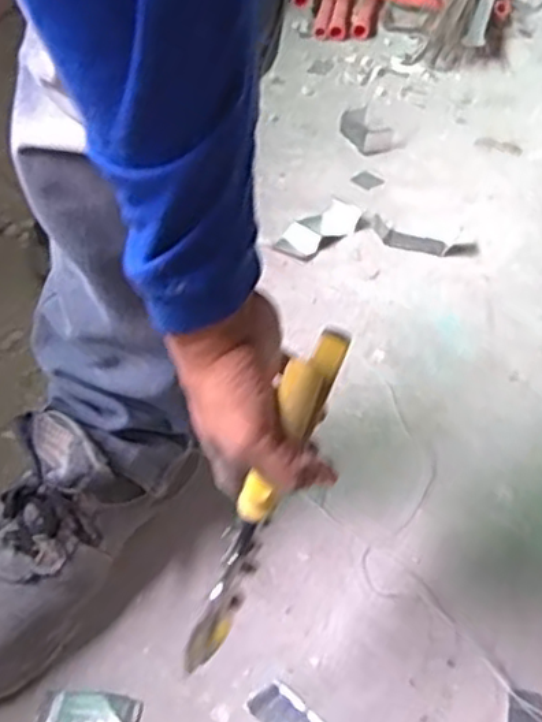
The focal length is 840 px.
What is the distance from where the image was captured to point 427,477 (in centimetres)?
74.7

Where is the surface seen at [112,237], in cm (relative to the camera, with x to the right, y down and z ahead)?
(-9.7, -7.7, 51.8)

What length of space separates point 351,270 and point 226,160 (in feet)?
1.995

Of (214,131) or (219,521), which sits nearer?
(214,131)

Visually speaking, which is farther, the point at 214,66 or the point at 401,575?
the point at 401,575

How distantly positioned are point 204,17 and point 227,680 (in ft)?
1.543

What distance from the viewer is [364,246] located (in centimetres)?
99.7

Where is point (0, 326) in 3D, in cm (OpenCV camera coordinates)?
(-28.4, -3.7, 88.9)

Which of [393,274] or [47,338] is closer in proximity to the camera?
[47,338]

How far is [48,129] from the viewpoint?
48.2cm

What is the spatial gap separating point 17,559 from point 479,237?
25.84 inches

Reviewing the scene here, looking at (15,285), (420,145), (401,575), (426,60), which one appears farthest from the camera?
(426,60)

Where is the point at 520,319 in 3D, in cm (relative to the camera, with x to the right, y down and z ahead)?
(27.3, -4.6, 90.7)

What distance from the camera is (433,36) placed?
1.393m

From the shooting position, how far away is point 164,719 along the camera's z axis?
0.596 metres

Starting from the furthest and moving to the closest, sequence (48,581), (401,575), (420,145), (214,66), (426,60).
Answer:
(426,60)
(420,145)
(401,575)
(48,581)
(214,66)

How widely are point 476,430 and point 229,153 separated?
49.4 centimetres

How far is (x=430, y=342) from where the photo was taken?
885mm

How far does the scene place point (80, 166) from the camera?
19.58 inches

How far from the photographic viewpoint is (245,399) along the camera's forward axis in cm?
43.8

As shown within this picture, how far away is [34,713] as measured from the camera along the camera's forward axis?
59.6cm

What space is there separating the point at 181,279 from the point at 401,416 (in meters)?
0.440

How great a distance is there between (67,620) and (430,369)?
428 millimetres
